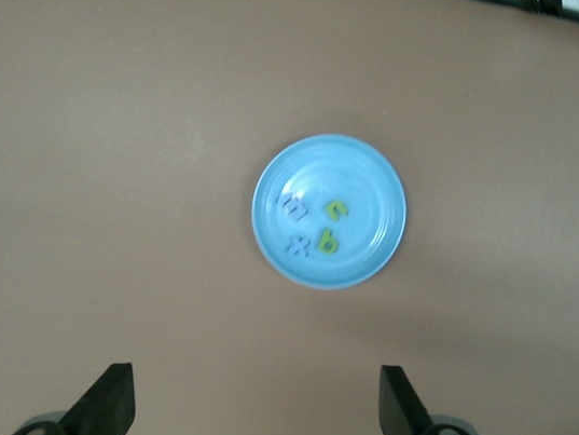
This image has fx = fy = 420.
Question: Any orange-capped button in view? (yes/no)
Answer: No

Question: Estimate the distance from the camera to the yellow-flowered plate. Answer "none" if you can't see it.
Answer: none

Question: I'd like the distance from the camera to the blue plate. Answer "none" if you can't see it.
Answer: 21.8 inches

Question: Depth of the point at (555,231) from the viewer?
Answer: 22.1 inches

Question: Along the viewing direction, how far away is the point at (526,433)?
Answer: 22.5 inches

